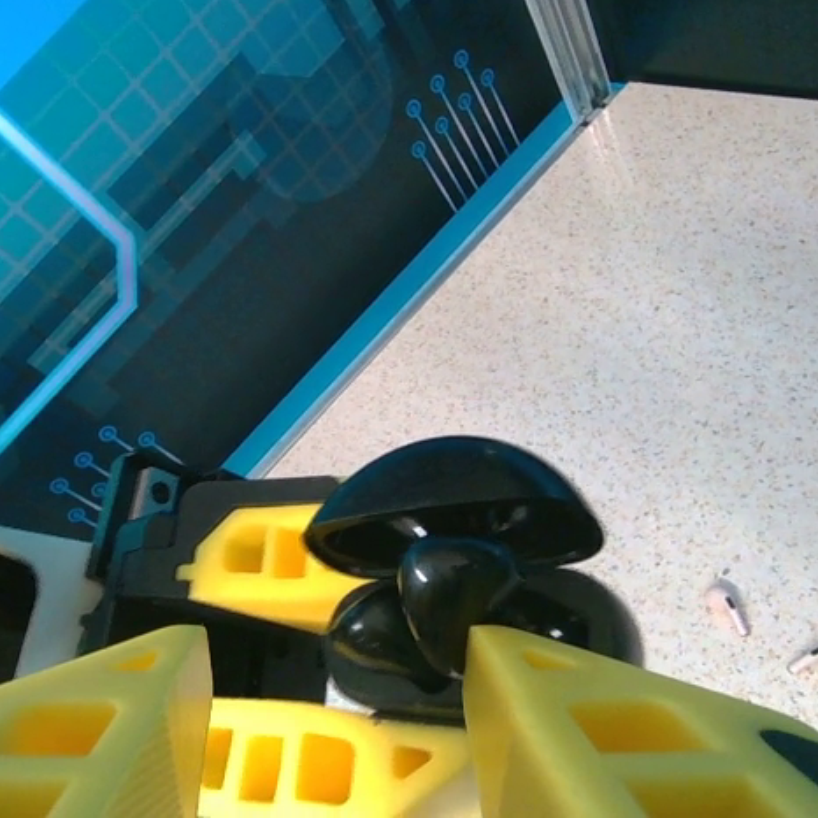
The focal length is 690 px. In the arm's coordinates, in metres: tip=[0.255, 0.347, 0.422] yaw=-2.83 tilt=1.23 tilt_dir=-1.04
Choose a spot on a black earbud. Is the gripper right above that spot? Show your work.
Black earbud: pixel (455, 588)
Where the gripper would land: (395, 694)
Gap right in the picture ≈ 0.018 m
Gap up in the picture ≈ 0.007 m
Picture right, in the arm's axes = (cos(yaw), sin(yaw)) = (cos(-2.83), sin(-2.83)) = (-0.952, -0.307)
Picture up, in the arm's axes = (-sin(yaw), cos(yaw)) = (0.307, -0.952)
Move = gap right × picture right + gap up × picture up = 0.018 × (-0.952, -0.307) + 0.007 × (0.307, -0.952) = (-0.015, -0.012) m
New position = tip + move = (0.255, 0.347) + (-0.015, -0.012) = (0.240, 0.335) m
Distance to move = √((-0.015)² + (-0.012)²) = 0.019 m
Lined up (within 0.02 m)? 0.019 < 0.02, so yes
